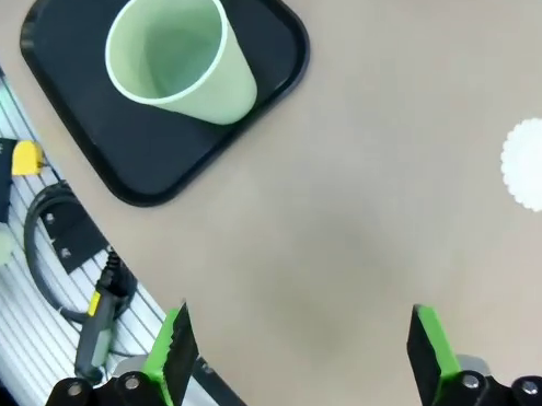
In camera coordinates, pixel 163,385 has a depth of 10.2 centimetres.
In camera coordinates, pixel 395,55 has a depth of 36.9 centimetres.
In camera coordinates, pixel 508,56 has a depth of 35.0 centimetres.
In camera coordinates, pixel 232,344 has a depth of 40.5 centimetres.
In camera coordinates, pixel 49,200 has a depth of 56.9 centimetres.
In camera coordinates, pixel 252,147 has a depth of 39.3 centimetres.
